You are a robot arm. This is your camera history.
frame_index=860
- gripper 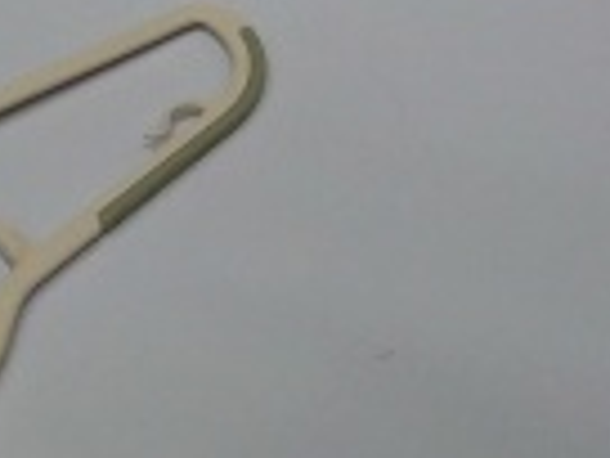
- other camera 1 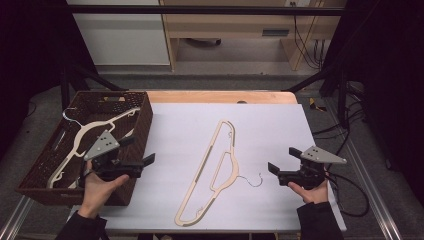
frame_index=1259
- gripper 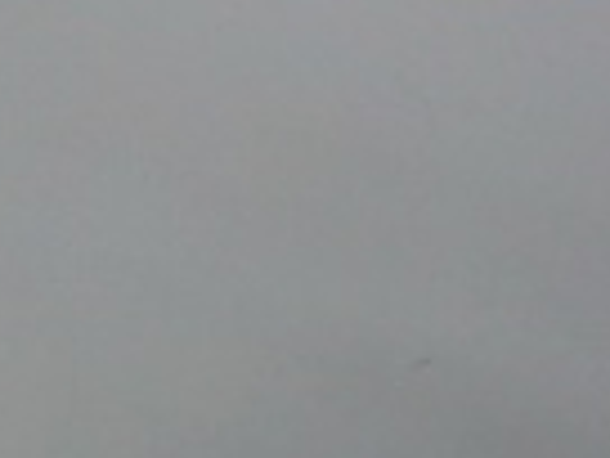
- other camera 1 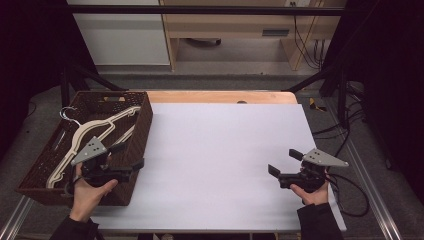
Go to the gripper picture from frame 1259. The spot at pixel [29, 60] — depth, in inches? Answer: 15.1 inches.
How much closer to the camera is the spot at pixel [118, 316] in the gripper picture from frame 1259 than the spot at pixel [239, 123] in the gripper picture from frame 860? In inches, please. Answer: 2.5 inches.
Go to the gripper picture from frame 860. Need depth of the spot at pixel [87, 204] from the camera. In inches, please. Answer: 12.0 inches.
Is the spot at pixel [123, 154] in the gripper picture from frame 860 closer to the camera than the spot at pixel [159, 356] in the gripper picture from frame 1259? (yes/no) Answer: No.
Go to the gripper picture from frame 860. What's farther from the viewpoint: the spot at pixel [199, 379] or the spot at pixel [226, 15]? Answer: The spot at pixel [226, 15].
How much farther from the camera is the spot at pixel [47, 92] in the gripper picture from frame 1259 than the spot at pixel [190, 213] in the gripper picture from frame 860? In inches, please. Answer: 2.4 inches.
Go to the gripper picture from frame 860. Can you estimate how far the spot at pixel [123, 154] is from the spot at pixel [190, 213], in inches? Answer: 1.5 inches.
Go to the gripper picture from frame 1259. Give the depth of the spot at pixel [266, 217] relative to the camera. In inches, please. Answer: 12.2 inches.
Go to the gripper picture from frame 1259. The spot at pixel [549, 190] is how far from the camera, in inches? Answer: 12.7 inches.
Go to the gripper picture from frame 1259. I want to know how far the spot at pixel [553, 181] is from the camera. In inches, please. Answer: 12.8 inches.
